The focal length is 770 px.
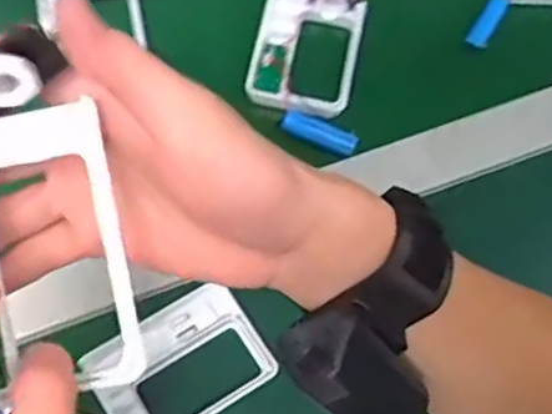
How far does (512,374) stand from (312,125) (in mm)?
221

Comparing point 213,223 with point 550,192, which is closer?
point 213,223

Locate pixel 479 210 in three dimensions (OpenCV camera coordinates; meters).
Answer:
(0.132, 0.002, 0.508)

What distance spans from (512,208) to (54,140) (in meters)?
0.34

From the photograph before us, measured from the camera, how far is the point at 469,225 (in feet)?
1.69

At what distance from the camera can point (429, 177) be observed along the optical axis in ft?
1.71

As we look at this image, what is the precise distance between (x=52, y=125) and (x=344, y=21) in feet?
1.15

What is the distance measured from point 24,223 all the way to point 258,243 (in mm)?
87

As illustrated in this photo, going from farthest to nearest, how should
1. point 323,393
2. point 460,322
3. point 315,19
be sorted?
1. point 315,19
2. point 460,322
3. point 323,393

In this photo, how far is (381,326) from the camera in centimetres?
30.2

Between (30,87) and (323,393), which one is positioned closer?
(30,87)

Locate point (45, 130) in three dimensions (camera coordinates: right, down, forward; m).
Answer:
(-0.075, -0.025, 0.248)

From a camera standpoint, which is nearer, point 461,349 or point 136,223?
point 136,223

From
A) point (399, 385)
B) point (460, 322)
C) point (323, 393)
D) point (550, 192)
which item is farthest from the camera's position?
point (550, 192)

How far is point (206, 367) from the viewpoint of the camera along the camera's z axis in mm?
445

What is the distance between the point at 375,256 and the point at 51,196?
12.3 centimetres

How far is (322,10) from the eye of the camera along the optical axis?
21.96 inches

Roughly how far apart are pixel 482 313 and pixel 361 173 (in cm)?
18.1

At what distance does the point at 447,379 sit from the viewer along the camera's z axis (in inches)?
14.11

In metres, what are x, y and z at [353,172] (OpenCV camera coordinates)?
(0.051, -0.023, 0.515)

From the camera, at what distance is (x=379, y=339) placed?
298 mm

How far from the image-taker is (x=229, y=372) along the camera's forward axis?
17.47 inches

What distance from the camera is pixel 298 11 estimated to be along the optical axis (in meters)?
0.56
